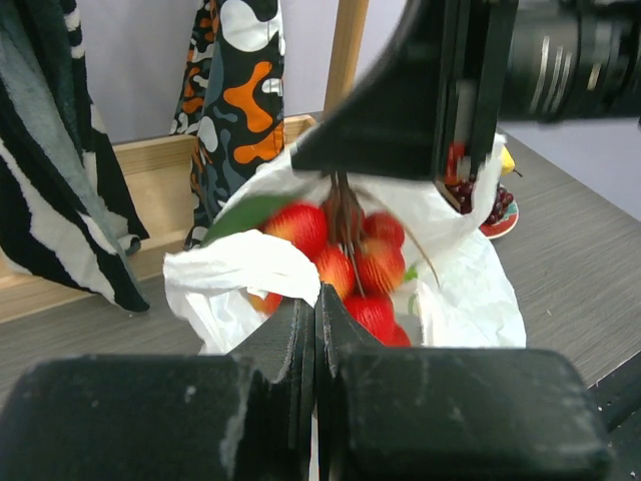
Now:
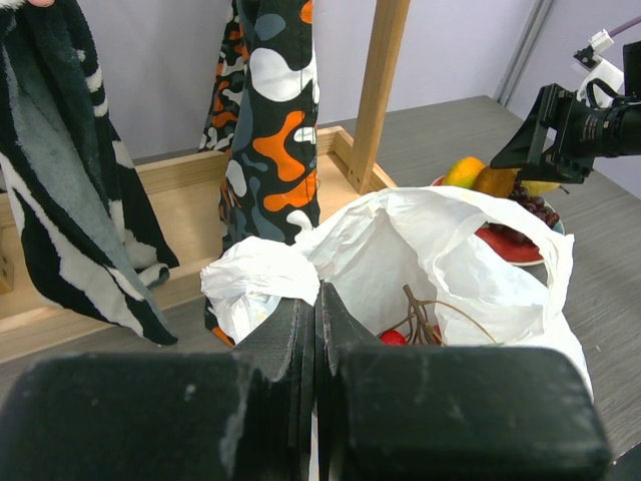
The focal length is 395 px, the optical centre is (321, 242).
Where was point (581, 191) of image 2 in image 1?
[534, 178]
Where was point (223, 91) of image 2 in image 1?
[194, 77]
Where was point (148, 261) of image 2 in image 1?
[119, 232]
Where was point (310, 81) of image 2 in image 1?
[277, 33]
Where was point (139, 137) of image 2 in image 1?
[109, 122]
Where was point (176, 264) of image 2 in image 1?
[147, 236]
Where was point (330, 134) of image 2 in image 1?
[298, 122]
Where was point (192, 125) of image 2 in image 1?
[163, 113]
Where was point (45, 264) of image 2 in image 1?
[15, 223]
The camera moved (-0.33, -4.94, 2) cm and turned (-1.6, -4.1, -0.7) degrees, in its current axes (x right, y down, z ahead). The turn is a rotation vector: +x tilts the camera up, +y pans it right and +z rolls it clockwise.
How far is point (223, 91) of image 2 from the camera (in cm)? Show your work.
Same point in image 1: (194, 77)
Lens distortion: small
Corrected for the turn = (194, 77) rotated by (1.6, 4.1, 0.7) degrees = (225, 66)
Parallax in y = 66 − 91 = -25 px
Pixels from centre = 66 − 242 = -176 px
Depth = (focal length × move down − pixels from centre × move ahead) / parallax = (395 × (-4.94) − (-176) × 2) / (-25) = (-1951.3 − (-352)) / (-25) = -1599.3 / (-25) = 64.0 cm
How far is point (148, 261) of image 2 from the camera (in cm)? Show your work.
Same point in image 1: (119, 232)
Lens distortion: small
Corrected for the turn = (119, 232) rotated by (1.6, 4.1, 0.7) degrees = (153, 219)
Parallax in y = 219 − 261 = -42 px
Pixels from centre = 219 − 242 = -23 px
Depth = (focal length × move down − pixels from centre × move ahead) / parallax = (395 × (-4.94) − (-23) × 2) / (-42) = (-1951.3 − (-46)) / (-42) = -1905.3 / (-42) = 45.4 cm
